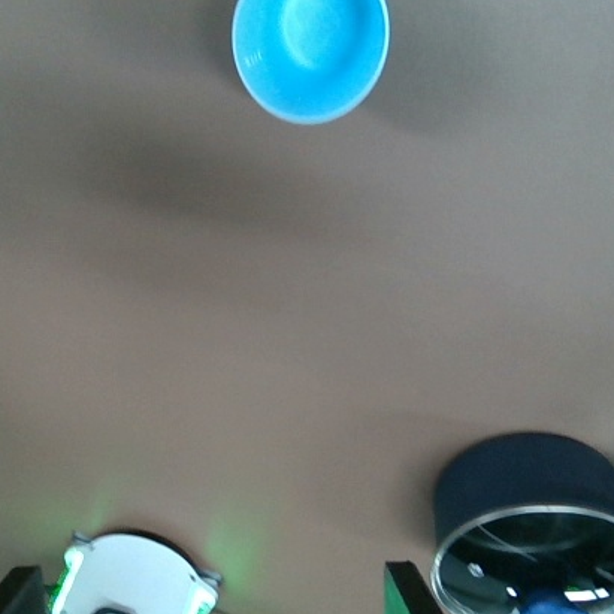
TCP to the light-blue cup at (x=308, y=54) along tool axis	8 inches
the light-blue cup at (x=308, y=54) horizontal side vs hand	right
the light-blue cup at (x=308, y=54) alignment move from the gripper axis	right by 2 inches and up by 9 inches
